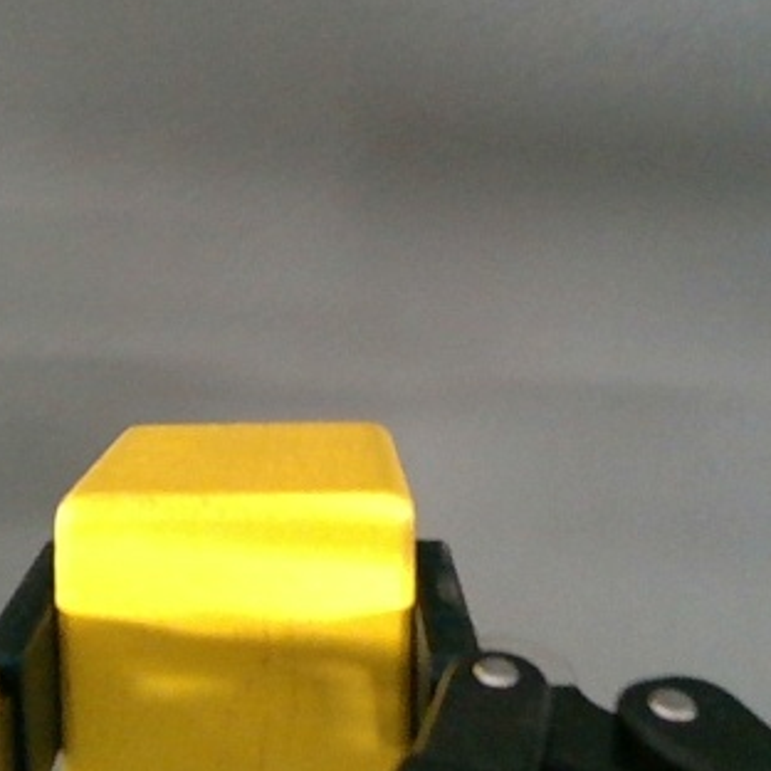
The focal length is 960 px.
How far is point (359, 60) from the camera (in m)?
0.31
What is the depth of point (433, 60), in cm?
30.8
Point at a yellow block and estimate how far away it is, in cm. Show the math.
Location: (235, 559)
Edges: (63, 632), (408, 632)
Span in the image = 408 - 63 = 345 px
Real span: about 4.7 cm
Distance from the camera = focal length * real span / span in the image = 960 * 4.7 / 345 = 13.1 cm
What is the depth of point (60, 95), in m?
0.31
